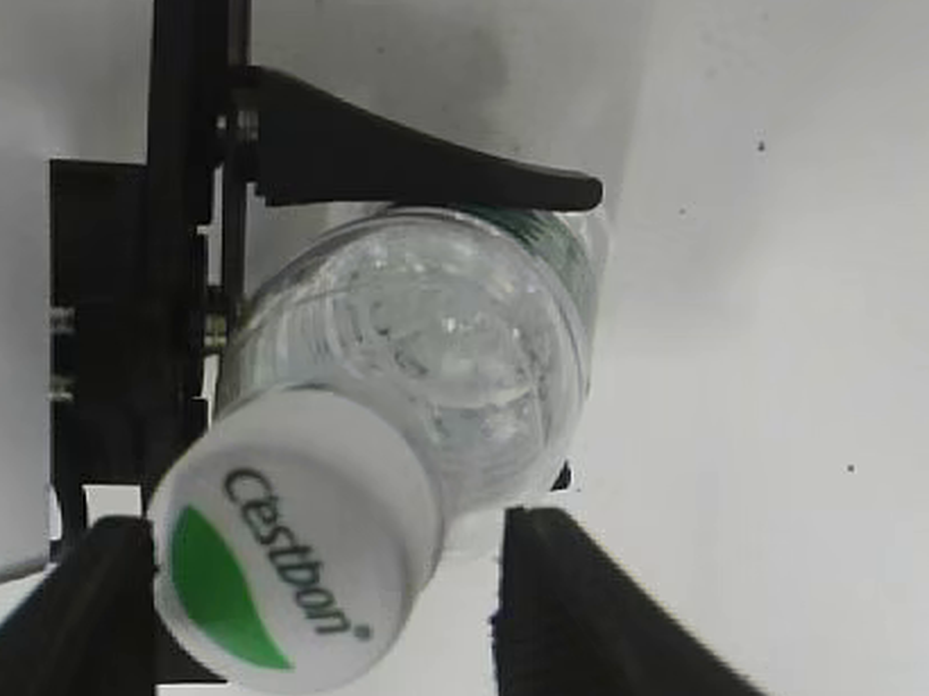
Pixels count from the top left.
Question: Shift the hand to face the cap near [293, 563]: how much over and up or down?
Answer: Go 0.4 cm left and 0.6 cm up.

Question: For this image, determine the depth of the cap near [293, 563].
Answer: 11.5 cm.

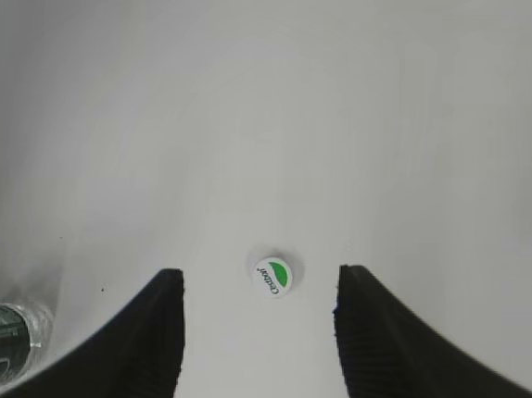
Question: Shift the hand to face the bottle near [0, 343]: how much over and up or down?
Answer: Go 16.6 cm left and 13.0 cm down.

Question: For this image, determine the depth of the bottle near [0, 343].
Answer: 29.4 cm.

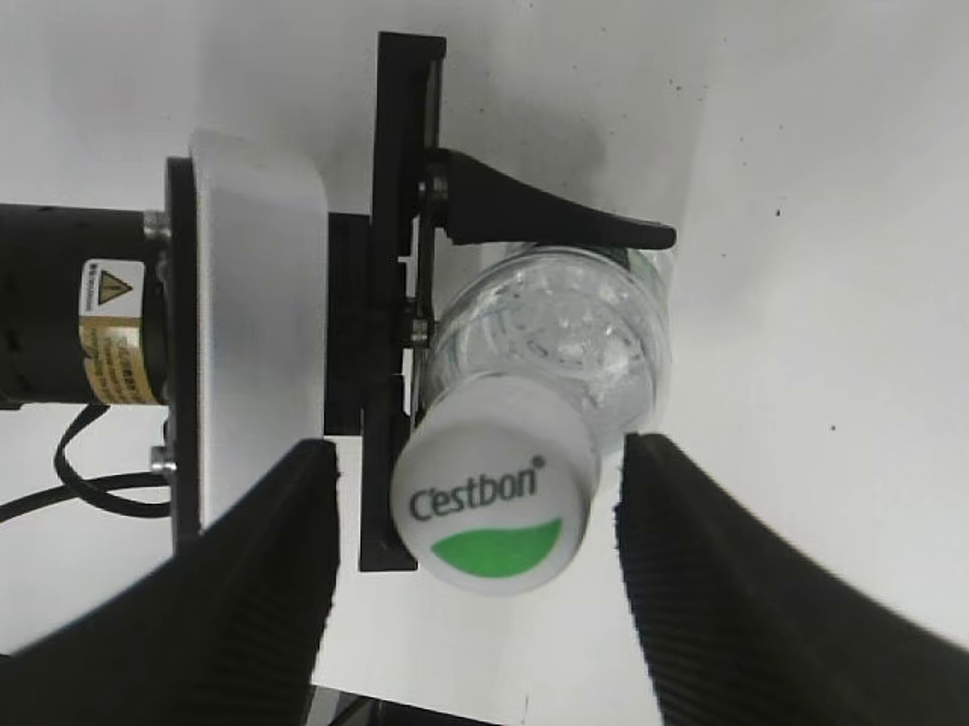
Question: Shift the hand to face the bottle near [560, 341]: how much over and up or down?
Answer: Go 1.8 cm right and 0.5 cm up.

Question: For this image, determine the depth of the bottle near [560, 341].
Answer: 16.3 cm.

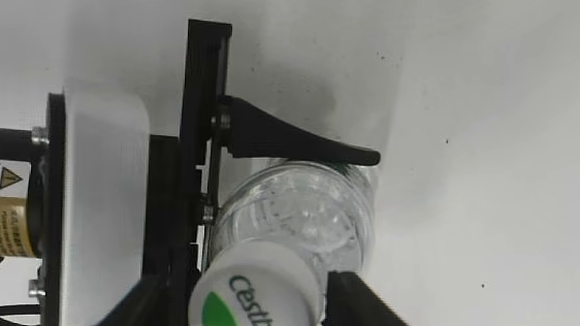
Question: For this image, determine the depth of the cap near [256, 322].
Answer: 11.6 cm.

